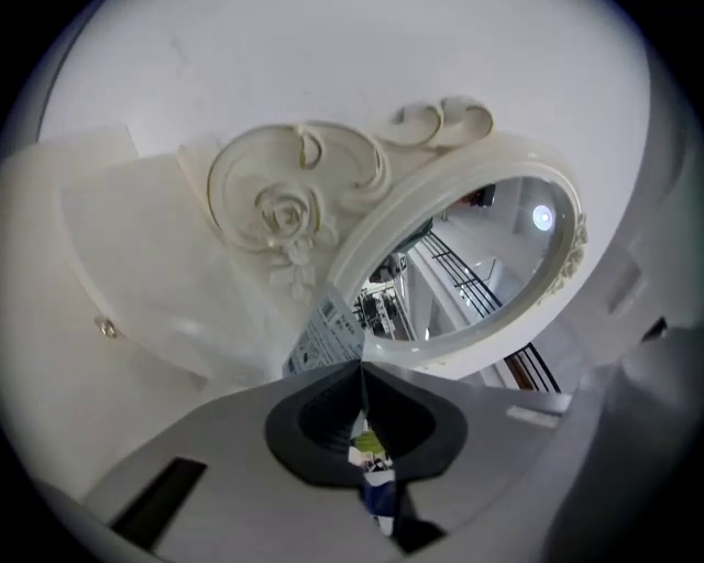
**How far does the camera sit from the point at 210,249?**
The depth is 15.1 centimeters.

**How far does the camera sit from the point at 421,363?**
The depth is 44.7 centimeters.

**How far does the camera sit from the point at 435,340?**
The depth is 46.5 centimeters.

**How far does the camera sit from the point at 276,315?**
The depth is 24.7 centimeters.

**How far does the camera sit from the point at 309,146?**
The depth is 12.2 centimeters.

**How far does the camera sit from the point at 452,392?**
The depth is 6.1 centimeters.

